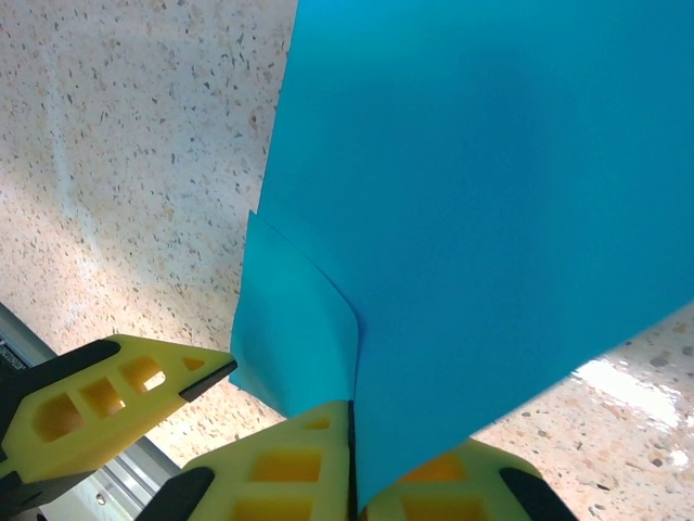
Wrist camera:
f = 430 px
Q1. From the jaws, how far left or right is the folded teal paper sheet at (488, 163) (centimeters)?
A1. Right: 3.2cm

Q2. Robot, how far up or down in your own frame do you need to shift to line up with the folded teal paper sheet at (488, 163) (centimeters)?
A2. Up: 4.9cm

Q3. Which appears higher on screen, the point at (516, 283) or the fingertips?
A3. The point at (516, 283)

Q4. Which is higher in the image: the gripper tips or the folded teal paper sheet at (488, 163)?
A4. The folded teal paper sheet at (488, 163)

